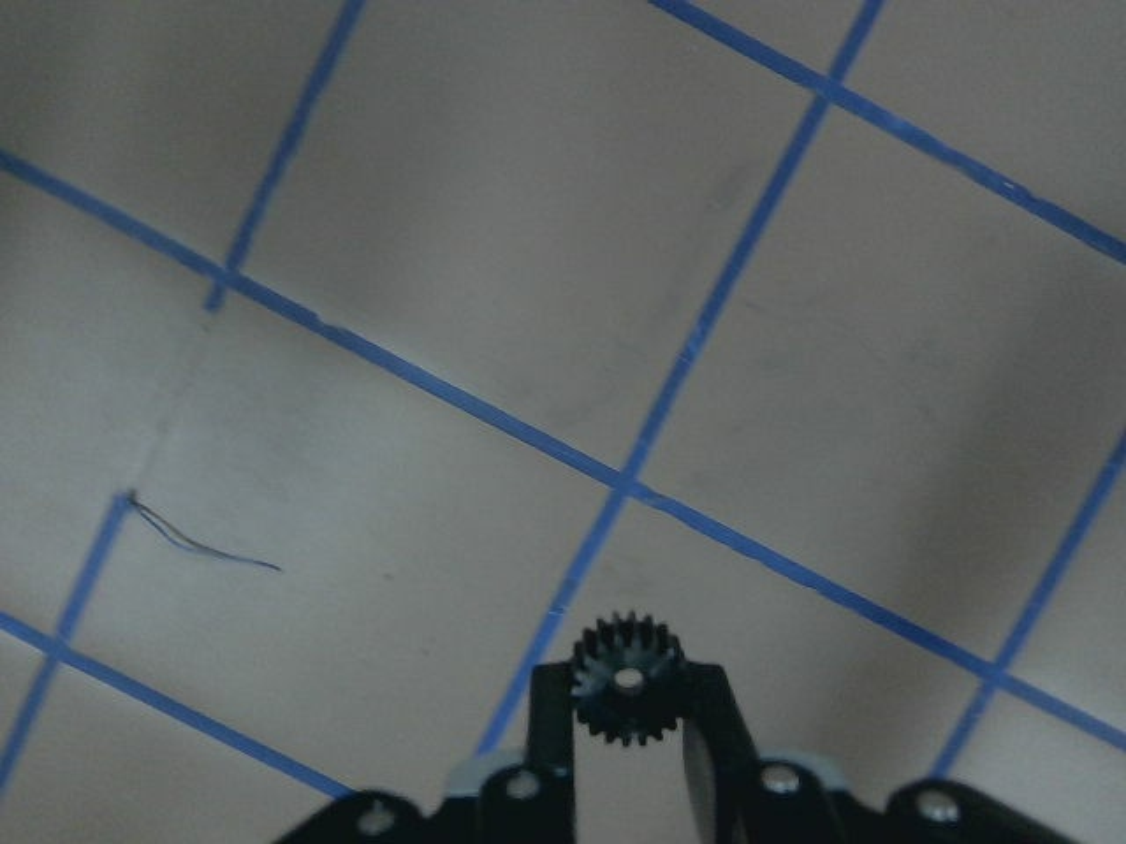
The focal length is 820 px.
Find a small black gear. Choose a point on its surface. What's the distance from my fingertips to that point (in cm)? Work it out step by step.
Where the fingertips would meet: pixel (626, 716), depth ≈ 16.0 cm
Small black gear: pixel (627, 667), depth ≈ 14.8 cm
Forward = object depth - fingertip depth = 14.8 - 16.0 = -1.2 cm
Right of the fingertips ≈ -0.1 cm
Down from the fingertips ≈ -1.3 cm
Straight-line distance = √(forward² + right² + down²) = √((-1.2)² + (-0.1)² + (-1.3)²) = 1.8 cm
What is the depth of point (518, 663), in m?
0.473
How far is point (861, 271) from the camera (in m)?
0.448
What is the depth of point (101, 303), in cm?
45.6
